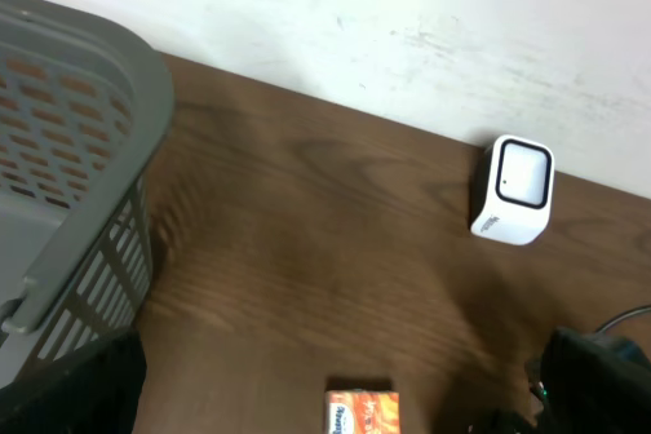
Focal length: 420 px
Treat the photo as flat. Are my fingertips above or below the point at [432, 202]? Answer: below
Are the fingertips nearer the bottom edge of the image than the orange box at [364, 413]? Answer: no
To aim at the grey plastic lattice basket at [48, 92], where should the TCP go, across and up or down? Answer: left by 20.4 centimetres; up by 1.3 centimetres
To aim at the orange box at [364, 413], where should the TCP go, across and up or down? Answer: right by 2.4 centimetres; down by 28.9 centimetres
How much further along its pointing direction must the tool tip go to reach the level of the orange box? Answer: approx. 20.1 centimetres
